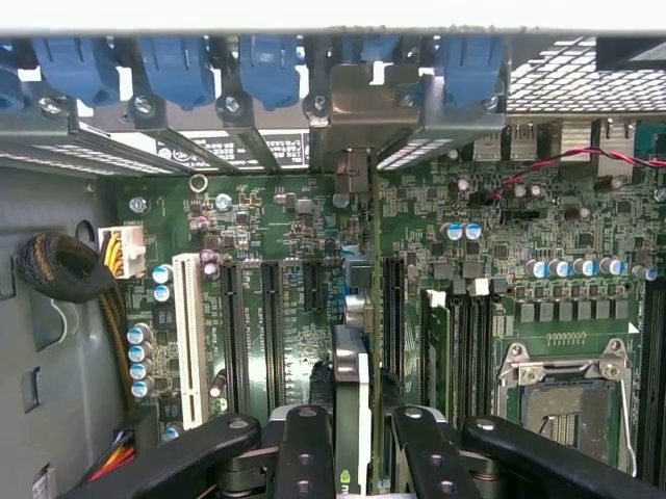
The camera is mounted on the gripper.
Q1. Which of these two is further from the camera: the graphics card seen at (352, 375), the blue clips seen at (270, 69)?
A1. the graphics card

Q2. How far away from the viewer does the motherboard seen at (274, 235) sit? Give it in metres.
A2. 0.207 m

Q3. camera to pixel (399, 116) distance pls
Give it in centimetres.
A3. 9.7 cm

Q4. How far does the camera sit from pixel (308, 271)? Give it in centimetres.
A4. 20.7 cm

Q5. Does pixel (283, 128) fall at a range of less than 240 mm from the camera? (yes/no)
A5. yes

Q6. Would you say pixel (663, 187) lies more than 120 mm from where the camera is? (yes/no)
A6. yes

